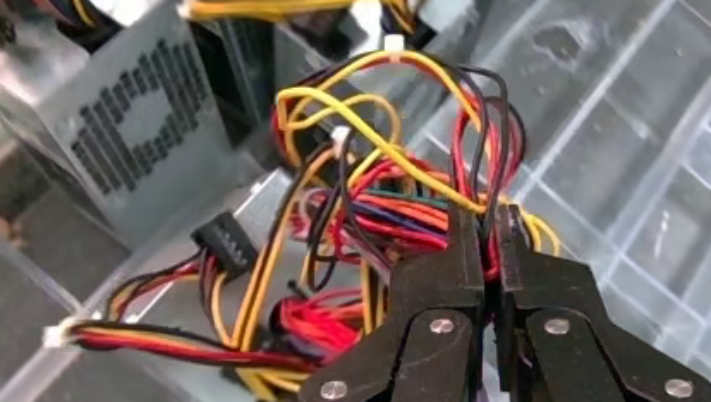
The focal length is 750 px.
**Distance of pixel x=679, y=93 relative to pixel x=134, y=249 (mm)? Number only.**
426

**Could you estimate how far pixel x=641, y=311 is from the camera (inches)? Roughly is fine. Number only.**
20

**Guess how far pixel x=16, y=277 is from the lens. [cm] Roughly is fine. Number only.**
46

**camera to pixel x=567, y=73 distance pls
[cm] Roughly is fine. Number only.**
57

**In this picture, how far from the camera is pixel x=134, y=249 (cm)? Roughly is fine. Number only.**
45

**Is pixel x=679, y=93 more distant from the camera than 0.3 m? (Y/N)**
Y

